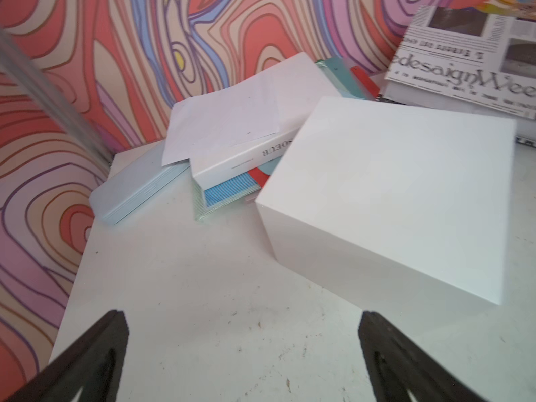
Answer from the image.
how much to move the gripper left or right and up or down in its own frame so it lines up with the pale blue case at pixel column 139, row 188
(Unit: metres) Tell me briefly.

It's 0.209m to the left and 0.086m down.

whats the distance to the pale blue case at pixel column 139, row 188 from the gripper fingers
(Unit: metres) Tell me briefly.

roughly 0.388m

